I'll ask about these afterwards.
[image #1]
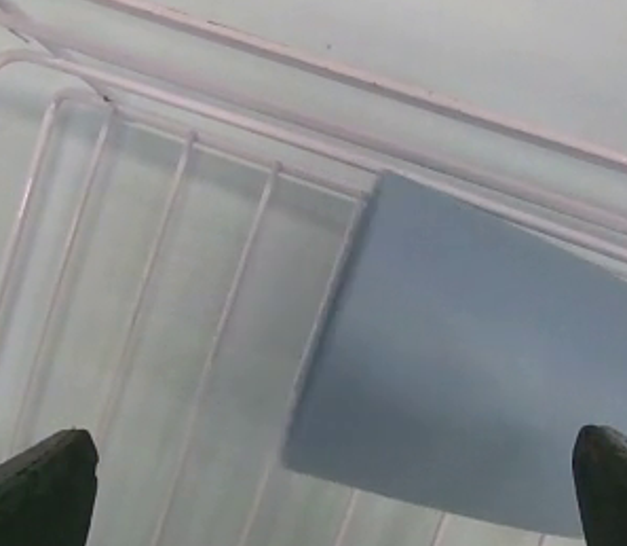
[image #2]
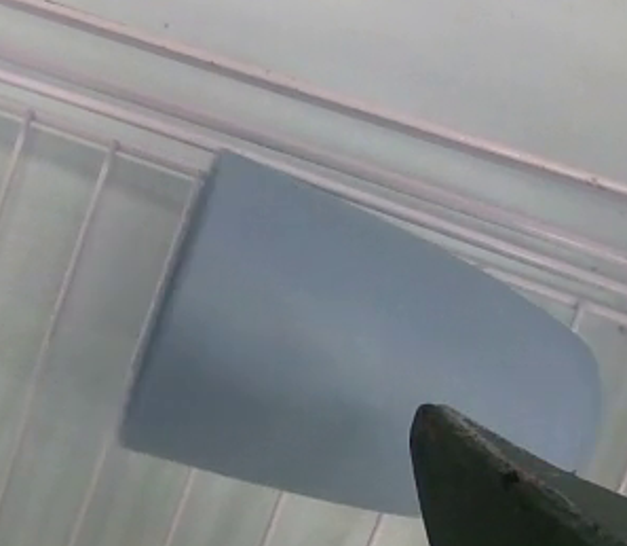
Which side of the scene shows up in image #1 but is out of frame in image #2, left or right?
Left
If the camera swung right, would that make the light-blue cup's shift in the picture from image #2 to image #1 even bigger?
No
